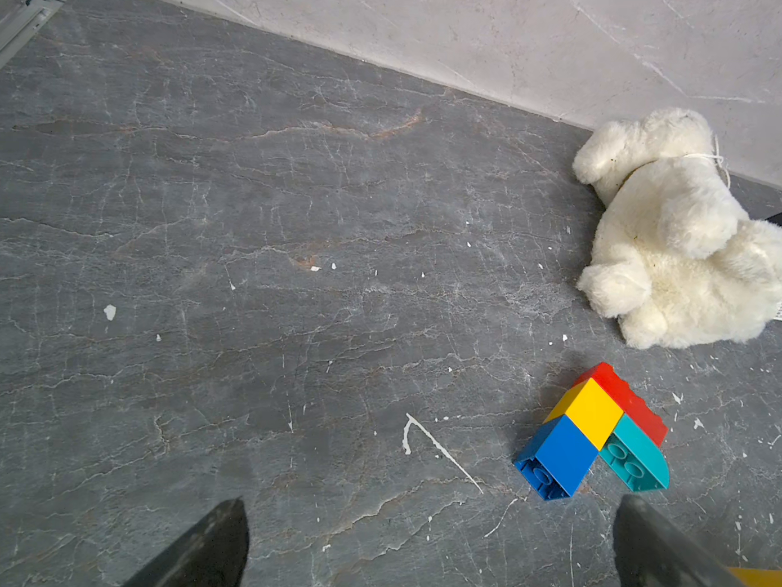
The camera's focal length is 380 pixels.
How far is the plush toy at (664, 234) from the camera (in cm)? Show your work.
Actual span ≈ 22.7 cm
Edges: (591, 135), (742, 341)
Apparent span = sqrt((742 - 591)^2 + (341 - 135)^2) = 255 px
Distance = focal length * actual span / apparent span = 380 * 22.7 / 255 = 33.8 cm
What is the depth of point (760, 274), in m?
0.273
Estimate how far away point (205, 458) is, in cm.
22.1
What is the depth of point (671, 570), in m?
0.075
